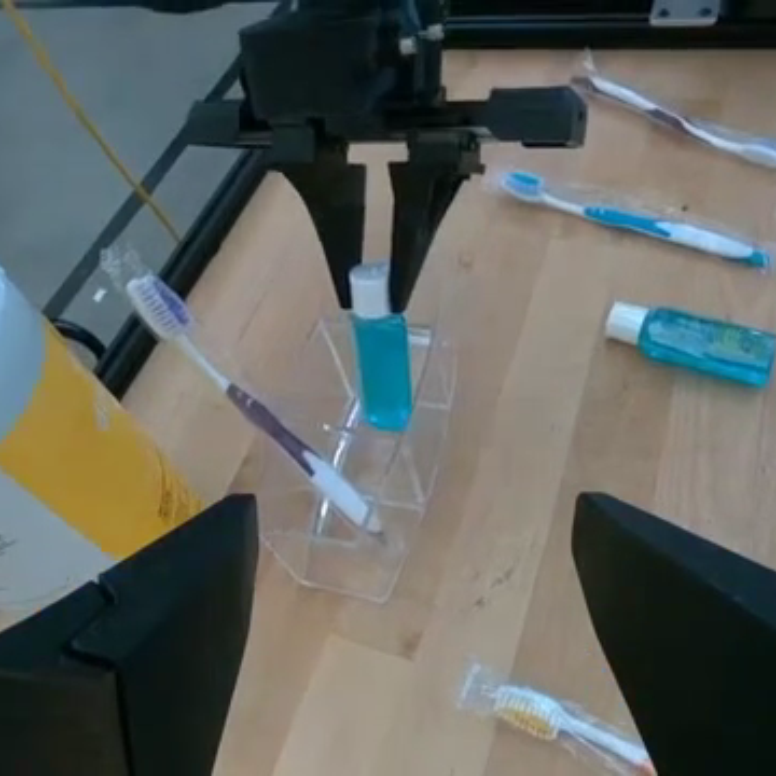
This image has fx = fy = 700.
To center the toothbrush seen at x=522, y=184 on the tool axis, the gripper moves 114 millimetres to the right and 27 millimetres up.
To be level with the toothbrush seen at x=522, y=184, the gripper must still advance 428 millimetres.
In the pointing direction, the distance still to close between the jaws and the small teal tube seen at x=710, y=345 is 279 millimetres.
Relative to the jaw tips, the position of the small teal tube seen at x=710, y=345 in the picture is higher.
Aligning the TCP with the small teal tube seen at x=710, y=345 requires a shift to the right.
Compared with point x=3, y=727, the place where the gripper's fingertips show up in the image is higher.
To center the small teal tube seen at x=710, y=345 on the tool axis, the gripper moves 191 millimetres to the right and 51 millimetres down.
